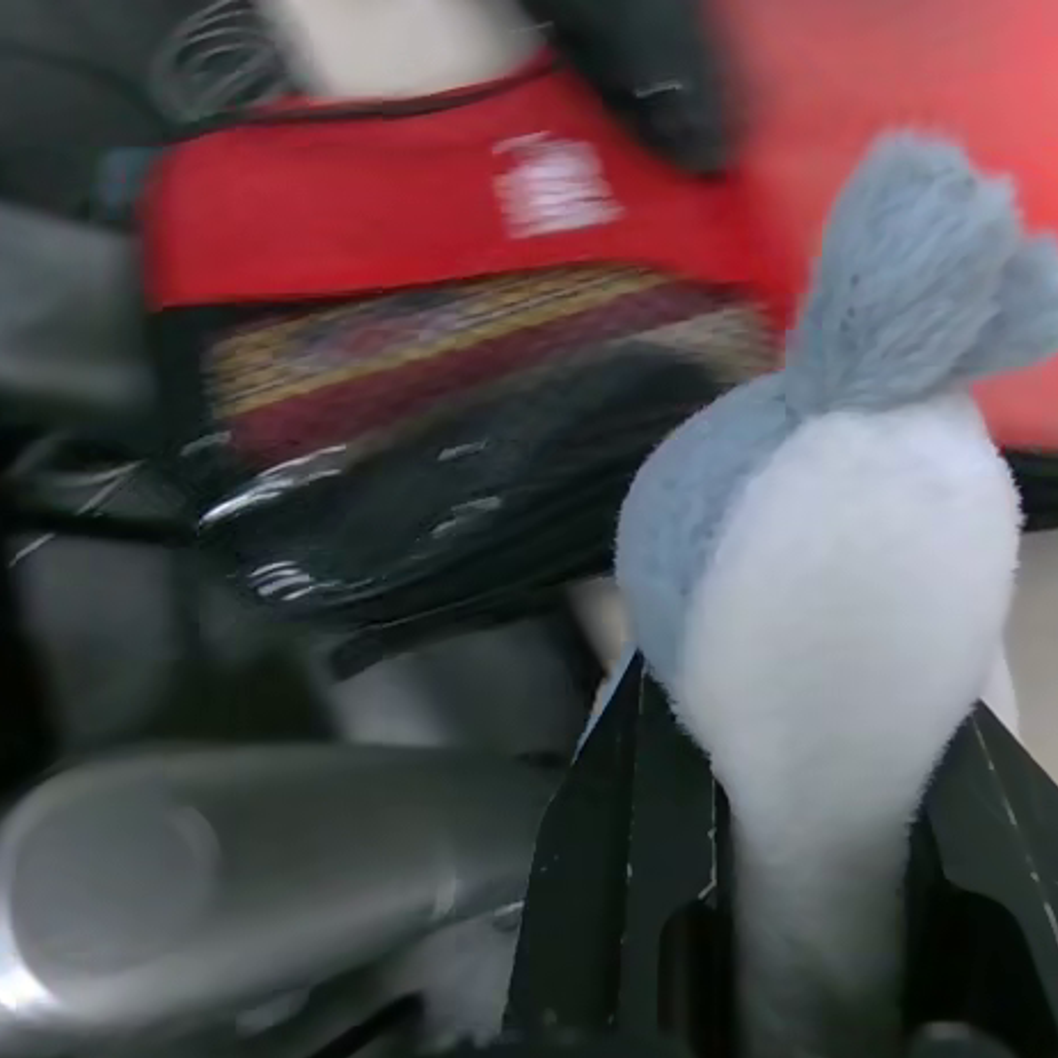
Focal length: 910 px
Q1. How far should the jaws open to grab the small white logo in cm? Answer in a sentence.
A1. The small white logo is roughly 2.2cm across.

